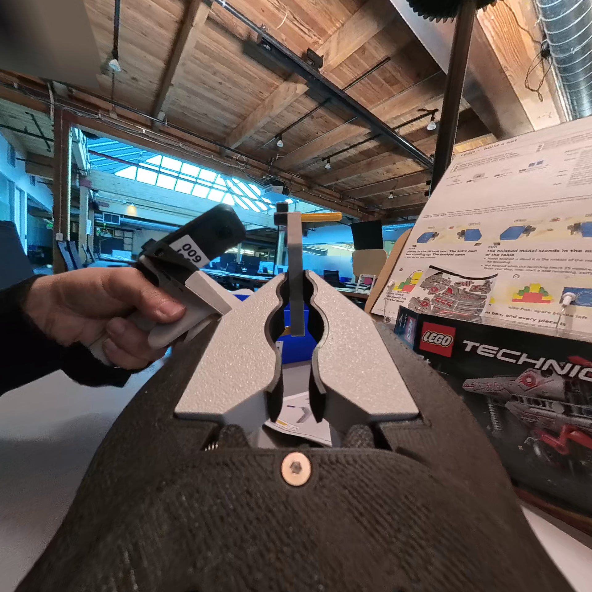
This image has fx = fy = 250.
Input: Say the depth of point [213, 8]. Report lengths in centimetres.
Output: 248.2
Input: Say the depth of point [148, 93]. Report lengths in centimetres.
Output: 382.6
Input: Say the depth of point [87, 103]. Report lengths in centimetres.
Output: 384.6
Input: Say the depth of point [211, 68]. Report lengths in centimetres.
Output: 323.7
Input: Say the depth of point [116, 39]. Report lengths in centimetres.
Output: 283.8
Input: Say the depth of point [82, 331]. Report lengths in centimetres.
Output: 19.3
